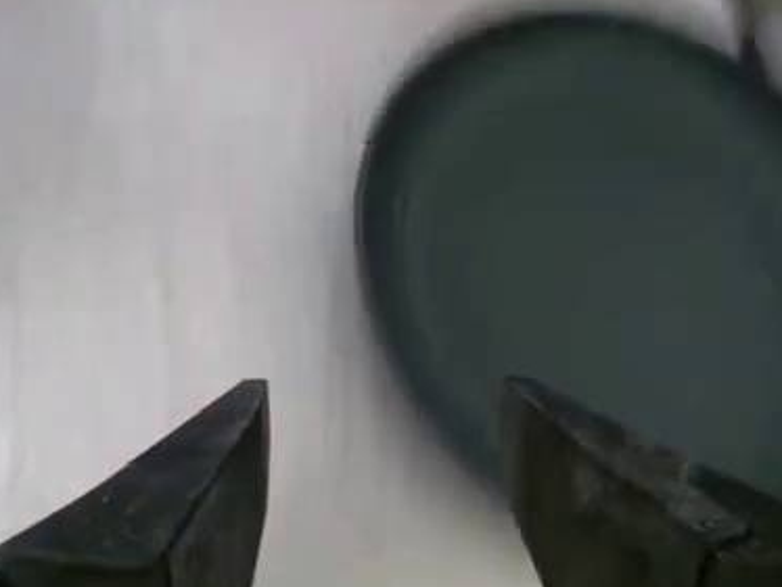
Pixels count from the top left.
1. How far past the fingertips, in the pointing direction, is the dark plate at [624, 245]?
13.6 centimeters
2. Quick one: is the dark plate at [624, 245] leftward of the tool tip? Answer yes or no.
no
